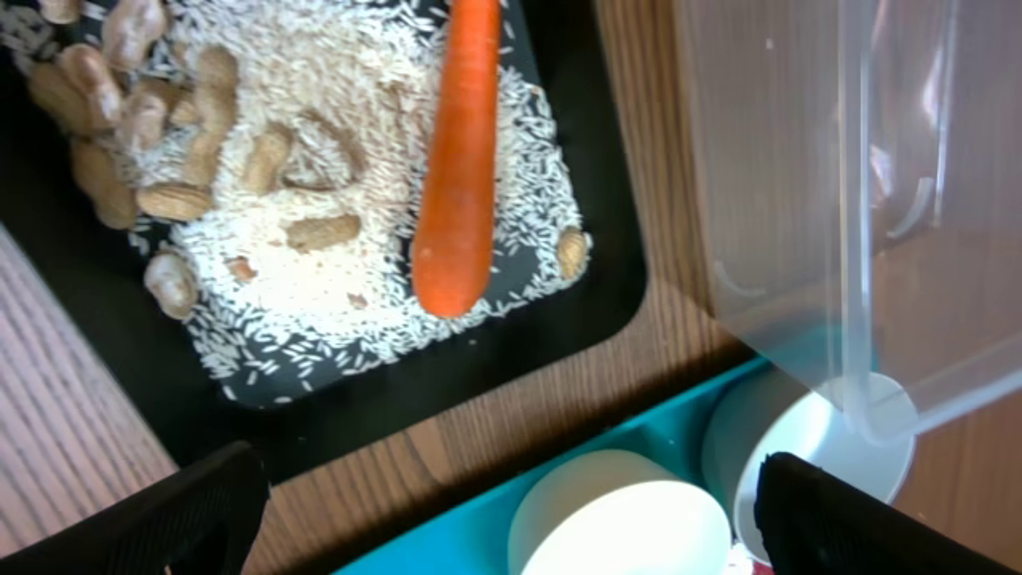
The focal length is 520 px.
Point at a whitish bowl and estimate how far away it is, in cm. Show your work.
Pixel: (621, 519)
Opposite edges: (516, 511), (724, 511)
Apparent size = 724 - 516 = 208 px
Actual size ≈ 10.2 cm
Depth = focal length · actual size / apparent size = 520 · 10.2 / 208 = 25.5 cm
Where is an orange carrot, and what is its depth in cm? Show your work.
Pixel: (455, 160)
Opposite edges: (429, 156), (496, 160)
Apparent size = √((496 - 429)² + (160 - 156)²) = 67 px
Actual size ≈ 2.4 cm
Depth = focal length · actual size / apparent size = 520 · 2.4 / 67 = 18.6 cm
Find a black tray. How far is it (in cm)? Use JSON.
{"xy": [615, 288], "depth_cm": 22.4}
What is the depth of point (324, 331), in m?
0.214
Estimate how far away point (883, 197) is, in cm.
28.9
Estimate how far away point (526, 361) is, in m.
0.211
